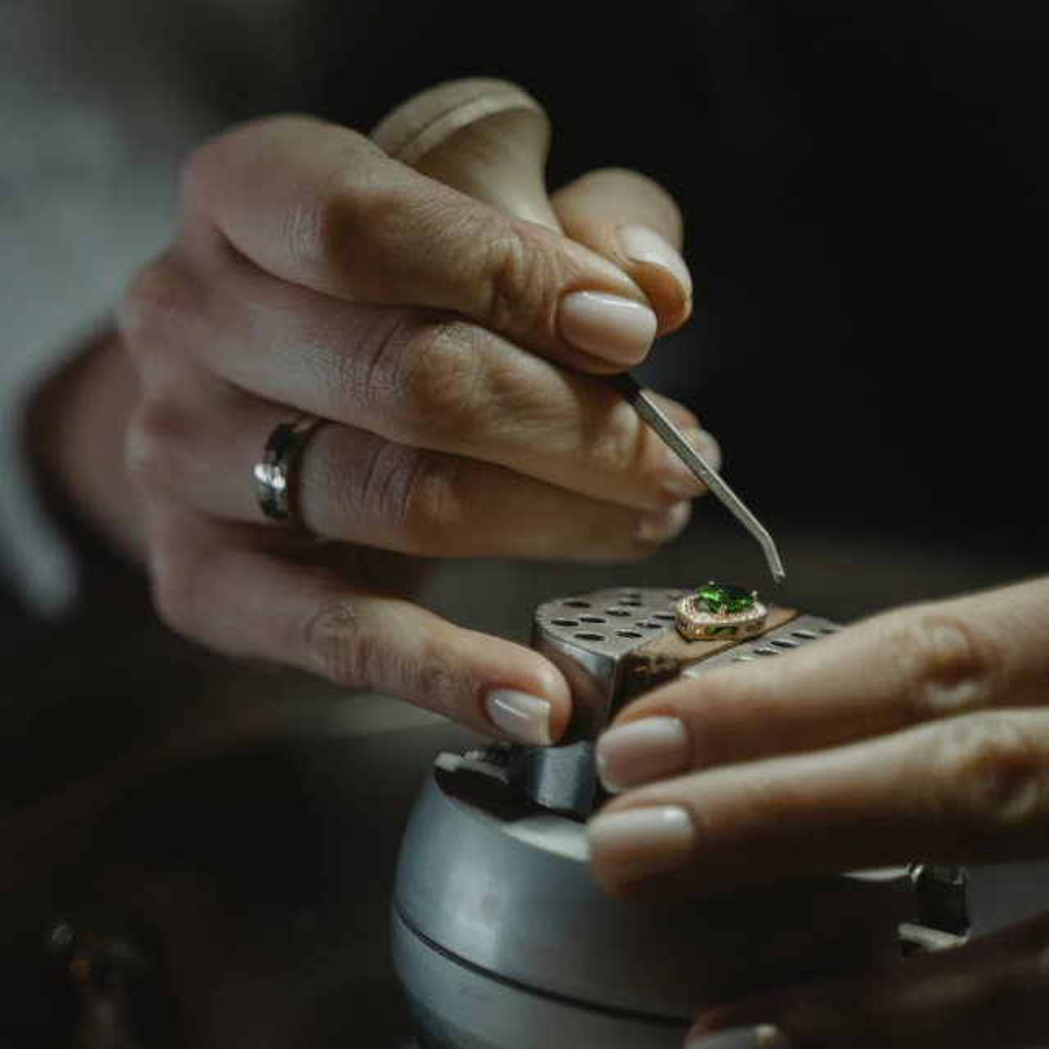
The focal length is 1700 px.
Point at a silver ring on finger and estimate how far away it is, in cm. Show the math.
Location: (284, 471)
Edge pixels: (274, 523), (297, 415)
Span in pixels = sqrt((297 - 274)^2 + (523 - 415)^2) = 110 px
Actual span: about 1.9 cm
Depth = focal length * actual span / span in pixels = 1700 * 1.9 / 110 = 29.4 cm
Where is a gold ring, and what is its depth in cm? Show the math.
Location: (720, 613)
Edge pixels: (677, 617), (767, 610)
Span in pixels = sqrt((767 - 677)^2 + (617 - 610)^2) = 90 px
Actual span: about 1.3 cm
Depth = focal length * actual span / span in pixels = 1700 * 1.3 / 90 = 24.6 cm
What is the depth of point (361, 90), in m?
0.356
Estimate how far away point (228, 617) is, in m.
0.314
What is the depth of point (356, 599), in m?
0.290
